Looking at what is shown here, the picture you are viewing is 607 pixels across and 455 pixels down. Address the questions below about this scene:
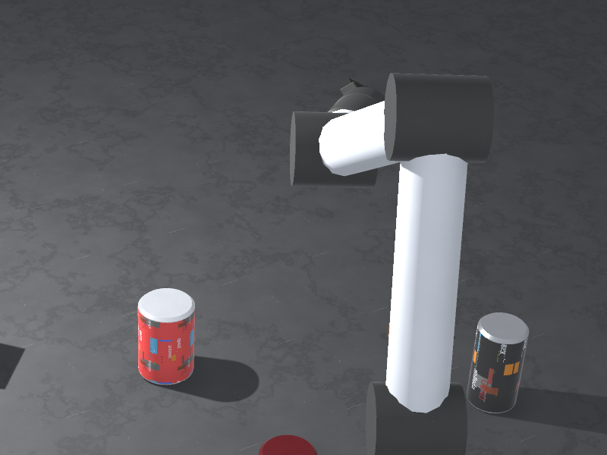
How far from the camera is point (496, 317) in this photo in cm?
175.1

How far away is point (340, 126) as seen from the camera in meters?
1.525

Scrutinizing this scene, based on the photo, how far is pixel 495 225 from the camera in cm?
217.5

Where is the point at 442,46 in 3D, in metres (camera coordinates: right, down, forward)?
(0.283, -0.367, 2.746)

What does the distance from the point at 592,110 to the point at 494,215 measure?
0.462 metres

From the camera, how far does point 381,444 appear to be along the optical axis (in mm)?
1436

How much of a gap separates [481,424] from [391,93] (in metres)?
0.570

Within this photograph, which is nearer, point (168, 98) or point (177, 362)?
point (177, 362)

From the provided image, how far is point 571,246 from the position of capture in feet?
7.011

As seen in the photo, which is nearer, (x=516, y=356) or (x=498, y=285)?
(x=516, y=356)

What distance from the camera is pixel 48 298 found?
193.3cm

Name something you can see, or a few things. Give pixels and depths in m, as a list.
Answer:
- can [166,336]: 1.737 m

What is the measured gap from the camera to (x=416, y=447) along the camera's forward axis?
1.440 m

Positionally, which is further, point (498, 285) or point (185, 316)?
point (498, 285)

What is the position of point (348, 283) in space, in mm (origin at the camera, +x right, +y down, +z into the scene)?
(67, 83, 2011)

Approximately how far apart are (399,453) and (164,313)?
0.426 meters

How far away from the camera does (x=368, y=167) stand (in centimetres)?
151.8

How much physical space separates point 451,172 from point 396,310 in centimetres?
16.2
